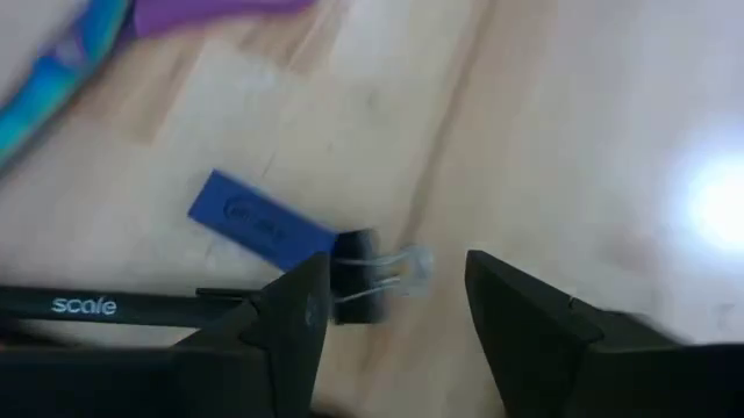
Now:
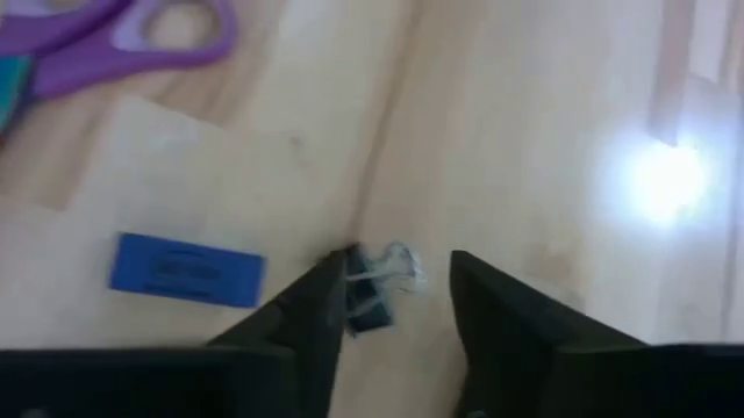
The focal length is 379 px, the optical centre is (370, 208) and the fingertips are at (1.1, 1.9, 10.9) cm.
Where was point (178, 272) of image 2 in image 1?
[244, 220]
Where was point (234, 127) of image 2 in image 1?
[314, 75]
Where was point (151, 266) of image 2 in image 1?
[225, 208]
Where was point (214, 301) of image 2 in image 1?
[271, 258]
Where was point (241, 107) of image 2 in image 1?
[321, 57]
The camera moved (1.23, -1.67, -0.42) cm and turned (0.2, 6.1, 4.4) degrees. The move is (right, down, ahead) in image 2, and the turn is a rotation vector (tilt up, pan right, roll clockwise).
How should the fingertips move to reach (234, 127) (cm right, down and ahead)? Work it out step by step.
Same point in image 1: (314, 75)
Lens distortion: small
With the camera's turn undone = (314, 75) rotated by (-0.2, -6.1, -4.4) degrees = (262, 80)
Parallax in y = 80 - 127 = -47 px
Pixels from centre = 80 - 208 = -128 px
Depth = (focal length * move down - pixels from centre * move ahead) / parallax = (379 * (-1.67) - (-128) * (-0.42)) / (-47) = (-632.93 - 53.76) / (-47) = -686.69 / (-47) = 14.6 cm
Right of the camera = (x - centre x) * depth / focal length = (234 - 370) * 14.6 / 379 = -5.2 cm
Down from the camera = (y - centre y) * depth / focal length = (127 - 208) * 14.6 / 379 = -3.1 cm
Offset = (right, down, depth) - fingertips = (-5.2, -3.1, 14.6) - (1.1, 1.9, 10.9) = (-6.3, -5.0, 3.7) cm
Would closing now pinch that exact spot? no
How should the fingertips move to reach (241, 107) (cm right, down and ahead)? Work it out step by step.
Same point in image 1: (321, 57)
Lens distortion: small
With the camera's turn undone = (321, 57) rotated by (-0.2, -6.1, -4.4) degrees = (268, 61)
Parallax in y = 61 - 107 = -46 px
Pixels from centre = 61 - 208 = -147 px
Depth = (focal length * move down - pixels from centre * move ahead) / parallax = (379 * (-1.67) - (-147) * (-0.42)) / (-46) = (-632.93 - 61.74) / (-46) = -694.67 / (-46) = 15.1 cm
Right of the camera = (x - centre x) * depth / focal length = (241 - 370) * 15.1 / 379 = -5.1 cm
Down from the camera = (y - centre y) * depth / focal length = (107 - 208) * 15.1 / 379 = -4.0 cm
Offset = (right, down, depth) - fingertips = (-5.1, -4.0, 15.1) - (1.1, 1.9, 10.9) = (-6.2, -5.9, 4.2) cm
Would closing now pinch that exact spot? no
